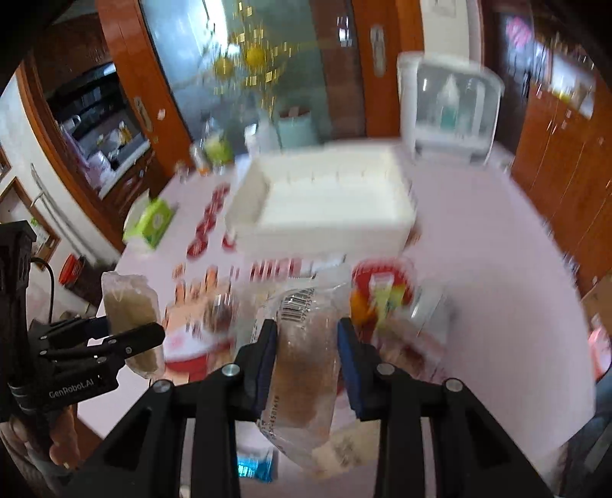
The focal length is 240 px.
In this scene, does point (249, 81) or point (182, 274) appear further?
point (249, 81)

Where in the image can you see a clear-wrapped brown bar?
(302, 368)

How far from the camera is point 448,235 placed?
38.0 centimetres

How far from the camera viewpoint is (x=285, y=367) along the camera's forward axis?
124mm

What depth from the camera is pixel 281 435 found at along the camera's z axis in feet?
0.38

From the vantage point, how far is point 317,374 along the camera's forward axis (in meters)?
0.12

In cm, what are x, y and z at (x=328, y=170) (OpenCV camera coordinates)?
(4.9, -21.0, 49.9)

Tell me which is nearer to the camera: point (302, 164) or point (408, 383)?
point (408, 383)

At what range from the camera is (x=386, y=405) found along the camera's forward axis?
6.0 cm

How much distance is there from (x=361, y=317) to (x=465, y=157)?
519 millimetres

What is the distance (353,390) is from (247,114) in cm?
77.4

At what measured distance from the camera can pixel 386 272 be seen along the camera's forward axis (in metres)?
0.36

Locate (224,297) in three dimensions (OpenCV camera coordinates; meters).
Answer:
(-0.140, 0.057, 0.381)

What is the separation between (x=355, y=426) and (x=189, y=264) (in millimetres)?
418

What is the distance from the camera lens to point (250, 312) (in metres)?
0.35

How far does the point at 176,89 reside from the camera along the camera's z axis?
500 millimetres

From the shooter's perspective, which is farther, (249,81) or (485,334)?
(249,81)

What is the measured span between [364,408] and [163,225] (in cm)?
63.0
